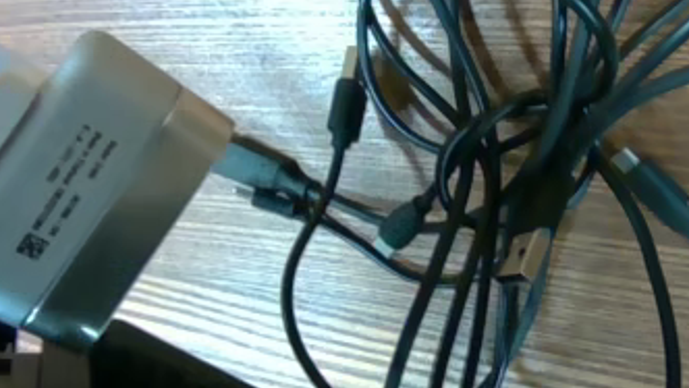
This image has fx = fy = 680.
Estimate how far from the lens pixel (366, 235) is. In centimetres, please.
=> 24.3 cm, roughly.
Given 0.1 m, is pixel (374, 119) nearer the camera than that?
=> Nope.
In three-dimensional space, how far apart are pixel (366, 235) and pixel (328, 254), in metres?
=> ~0.018 m
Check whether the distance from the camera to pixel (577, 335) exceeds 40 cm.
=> Nope.
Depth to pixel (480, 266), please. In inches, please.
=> It's roughly 8.3 in from the lens.
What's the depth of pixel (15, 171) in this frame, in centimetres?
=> It's 9.3 cm away.
